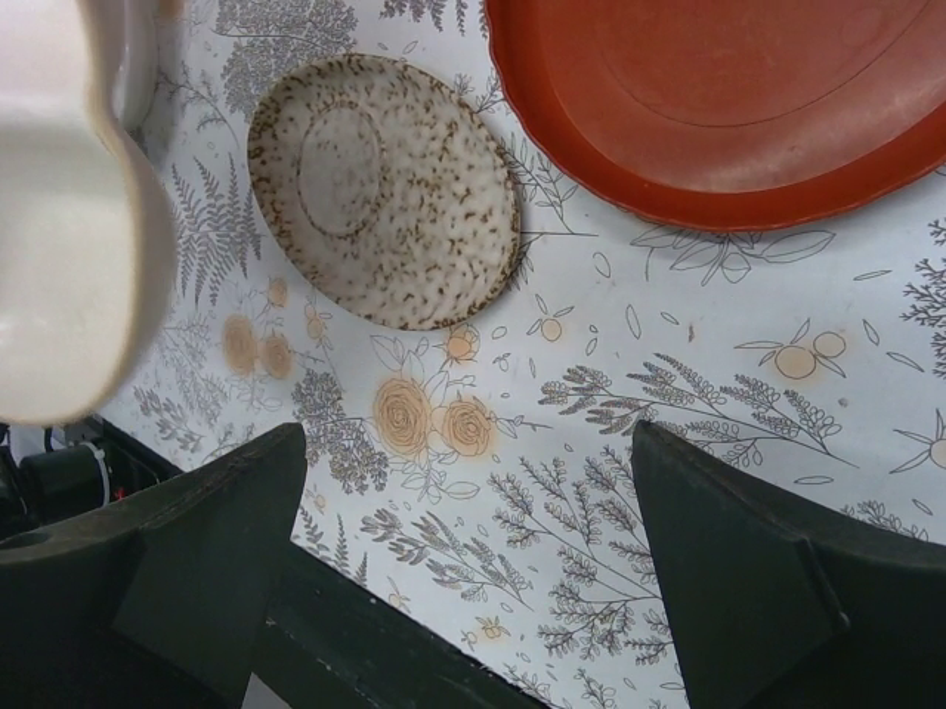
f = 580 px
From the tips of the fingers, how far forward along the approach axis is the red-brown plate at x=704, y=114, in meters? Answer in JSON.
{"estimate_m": 0.103}
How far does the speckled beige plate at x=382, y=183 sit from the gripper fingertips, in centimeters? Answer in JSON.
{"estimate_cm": 16.8}
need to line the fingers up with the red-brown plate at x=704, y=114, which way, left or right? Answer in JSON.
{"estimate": "right"}
